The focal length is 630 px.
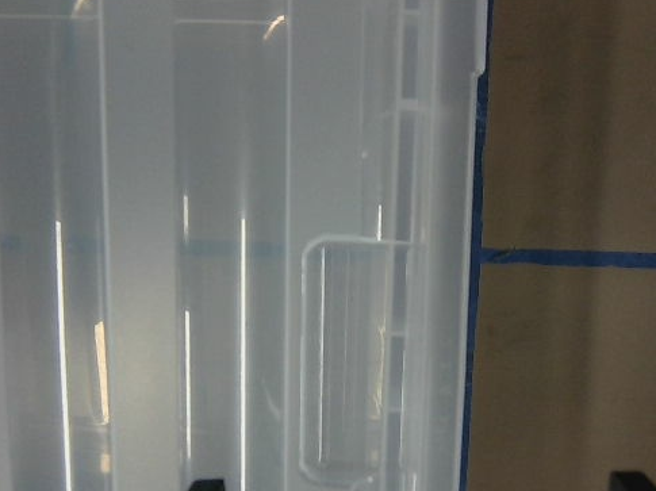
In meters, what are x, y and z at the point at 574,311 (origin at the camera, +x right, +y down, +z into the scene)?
(0.152, 0.041, 0.379)

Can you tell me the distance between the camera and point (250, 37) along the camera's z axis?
0.348m

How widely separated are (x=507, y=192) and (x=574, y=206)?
4.1 centimetres

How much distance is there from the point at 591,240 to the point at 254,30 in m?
0.231

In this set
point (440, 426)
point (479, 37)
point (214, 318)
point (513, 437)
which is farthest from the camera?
point (513, 437)

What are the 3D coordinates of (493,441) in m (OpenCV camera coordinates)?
(0.105, 0.125, 0.392)

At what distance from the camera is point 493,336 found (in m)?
0.384

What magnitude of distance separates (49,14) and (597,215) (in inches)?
12.86

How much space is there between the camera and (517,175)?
1.221ft

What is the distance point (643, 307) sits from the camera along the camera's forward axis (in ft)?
1.234

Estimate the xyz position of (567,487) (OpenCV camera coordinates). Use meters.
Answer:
(0.154, 0.156, 0.392)

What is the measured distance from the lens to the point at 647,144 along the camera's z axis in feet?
1.197

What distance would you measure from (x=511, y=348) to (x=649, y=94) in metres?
0.172

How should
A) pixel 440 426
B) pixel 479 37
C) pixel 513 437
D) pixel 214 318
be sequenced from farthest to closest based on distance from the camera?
pixel 513 437, pixel 214 318, pixel 440 426, pixel 479 37

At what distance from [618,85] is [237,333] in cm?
26.5

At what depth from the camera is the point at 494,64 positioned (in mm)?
366

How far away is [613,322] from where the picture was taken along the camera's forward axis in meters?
0.378

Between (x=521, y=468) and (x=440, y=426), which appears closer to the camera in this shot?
(x=440, y=426)

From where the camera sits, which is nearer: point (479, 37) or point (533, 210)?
point (479, 37)

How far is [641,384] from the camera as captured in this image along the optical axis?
38.1 centimetres

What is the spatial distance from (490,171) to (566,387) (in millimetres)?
144

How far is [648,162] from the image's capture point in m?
0.366
